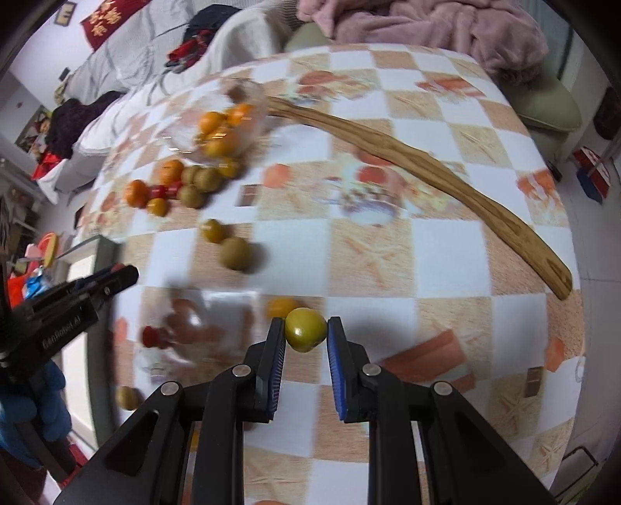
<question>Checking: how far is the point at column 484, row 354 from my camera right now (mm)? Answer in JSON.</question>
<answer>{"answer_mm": 130}</answer>
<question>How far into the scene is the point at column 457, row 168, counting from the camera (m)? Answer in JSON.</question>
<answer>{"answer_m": 0.178}</answer>
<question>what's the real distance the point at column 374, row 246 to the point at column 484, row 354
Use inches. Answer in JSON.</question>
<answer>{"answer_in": 4.8}</answer>
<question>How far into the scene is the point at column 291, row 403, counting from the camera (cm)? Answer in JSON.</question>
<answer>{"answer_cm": 15.4}</answer>
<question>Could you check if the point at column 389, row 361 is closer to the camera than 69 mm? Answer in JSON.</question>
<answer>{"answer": false}</answer>
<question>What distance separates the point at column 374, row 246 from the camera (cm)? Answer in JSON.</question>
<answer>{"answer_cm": 17.6}</answer>
